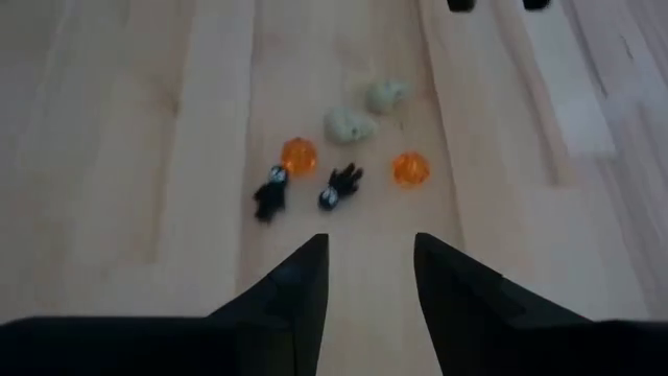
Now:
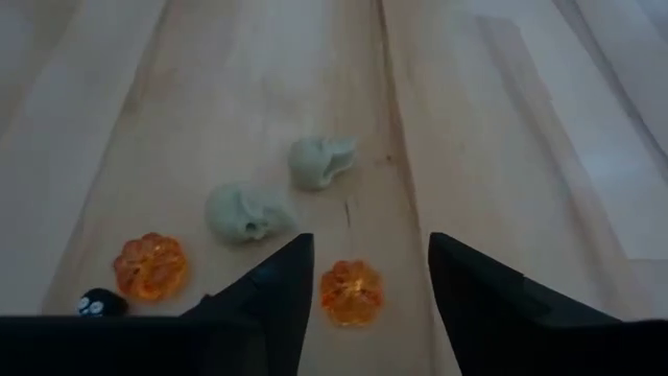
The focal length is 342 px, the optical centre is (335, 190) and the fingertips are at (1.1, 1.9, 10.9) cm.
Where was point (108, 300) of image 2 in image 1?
[284, 171]
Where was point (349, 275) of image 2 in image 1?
[408, 160]
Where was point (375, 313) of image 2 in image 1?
[425, 178]
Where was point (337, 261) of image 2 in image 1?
[402, 153]
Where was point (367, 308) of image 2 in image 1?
[420, 176]
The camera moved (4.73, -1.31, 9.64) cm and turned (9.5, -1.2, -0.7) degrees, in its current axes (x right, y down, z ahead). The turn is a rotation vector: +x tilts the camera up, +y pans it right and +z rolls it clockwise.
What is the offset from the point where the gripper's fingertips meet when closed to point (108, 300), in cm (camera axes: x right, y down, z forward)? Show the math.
Match in image 1: (284, 171)
Lens distortion: small
With the camera's turn undone = (284, 171) rotated by (-9.5, 1.2, 0.7) degrees = (291, 227)
Disparity in x = 291 - 108 = 183 px
Pixels from centre = 291 - 335 = -44 px
Depth = (focal length * move right - pixels from centre * move ahead) / disparity = (342 * 4.73 - (-44) * 9.64) / 183 = (1617.66 - (-424.16)) / 183 = 2041.82 / 183 = 11.2 cm
Right of the camera = (x - centre x) * depth / focal length = (108 - 335) * 11.2 / 342 = -7.4 cm
Down from the camera = (y - centre y) * depth / focal length = (300 - 190) * 11.2 / 342 = 3.6 cm
From the fingertips = (right, down, depth) - fingertips = (-7.4, 3.6, 11.2) - (1.1, 1.9, 10.9) = (-8.5, 1.7, 0.3) cm
Between the fingers? no
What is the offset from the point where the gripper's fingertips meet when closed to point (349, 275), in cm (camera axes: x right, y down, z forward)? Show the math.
Match in image 1: (408, 160)
Lens distortion: small
With the camera's turn undone = (408, 160) rotated by (-9.5, 1.2, 0.7) degrees = (416, 218)
Disparity in x = 416 - 349 = 67 px
Pixels from centre = 416 - 335 = 81 px
Depth = (focal length * move right - pixels from centre * move ahead) / disparity = (342 * 4.73 - 81 * 9.64) / 67 = (1617.66 - 780.84) / 67 = 836.82 / 67 = 12.5 cm
Right of the camera = (x - centre x) * depth / focal length = (349 - 335) * 12.5 / 342 = 0.5 cm
Down from the camera = (y - centre y) * depth / focal length = (275 - 190) * 12.5 / 342 = 3.1 cm
From the fingertips = (right, down, depth) - fingertips = (0.5, 3.1, 12.5) - (1.1, 1.9, 10.9) = (-0.6, 1.2, 1.6) cm
Between the fingers? maybe
